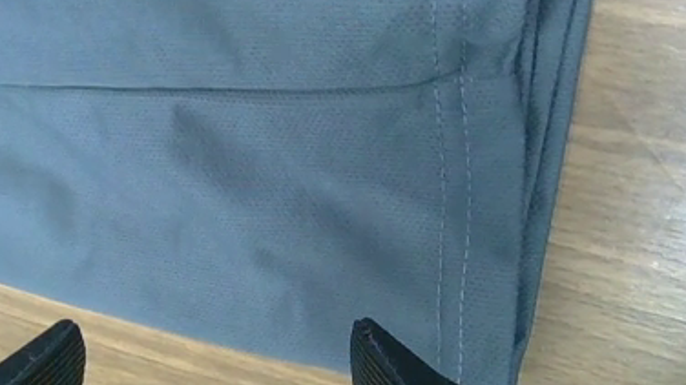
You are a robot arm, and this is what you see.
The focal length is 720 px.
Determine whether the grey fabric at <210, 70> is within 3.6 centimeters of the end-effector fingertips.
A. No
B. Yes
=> A.
